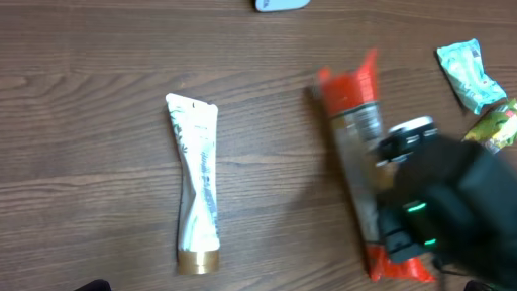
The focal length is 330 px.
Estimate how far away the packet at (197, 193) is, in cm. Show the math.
Actual size: about 21.1 cm
Edges: (191, 99), (203, 273)
Size in the image = sqrt((203 - 191)^2 + (273 - 99)^2) = 174 px
Distance from the camera = focal length * actual size / size in the image = 330 * 21.1 / 174 = 40.0 cm
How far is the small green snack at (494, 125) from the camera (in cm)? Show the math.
Actual size: about 6.5 cm
Edges: (485, 114), (511, 144)
Size in the image = sqrt((511 - 485)^2 + (144 - 114)^2) = 40 px
Distance from the camera = focal length * actual size / size in the image = 330 * 6.5 / 40 = 53.6 cm
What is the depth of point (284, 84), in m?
0.479
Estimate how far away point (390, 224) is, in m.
0.326
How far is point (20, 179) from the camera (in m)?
0.368
